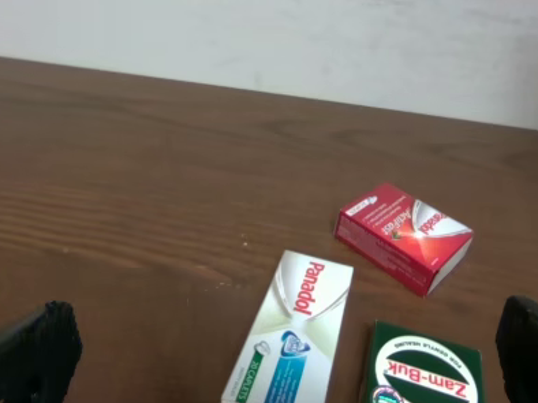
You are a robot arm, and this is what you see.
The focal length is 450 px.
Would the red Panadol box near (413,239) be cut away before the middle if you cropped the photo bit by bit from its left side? no
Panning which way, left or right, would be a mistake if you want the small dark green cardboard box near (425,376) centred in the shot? left
